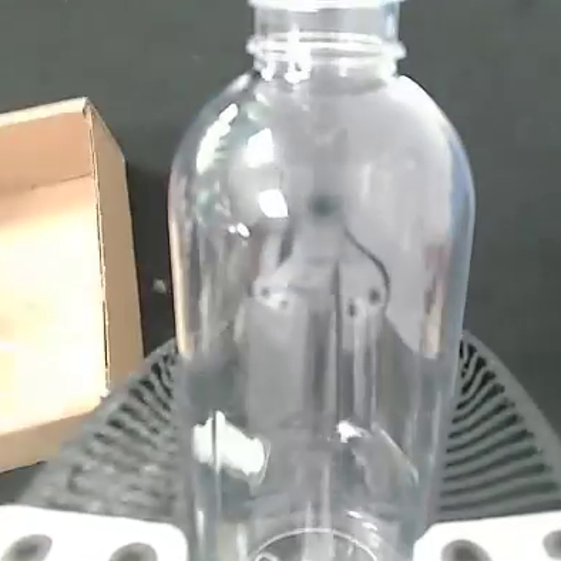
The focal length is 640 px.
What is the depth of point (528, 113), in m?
0.330
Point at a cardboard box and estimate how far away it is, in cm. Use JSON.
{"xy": [22, 319], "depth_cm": 30.9}
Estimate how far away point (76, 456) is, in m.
0.113
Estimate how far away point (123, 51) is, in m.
0.379
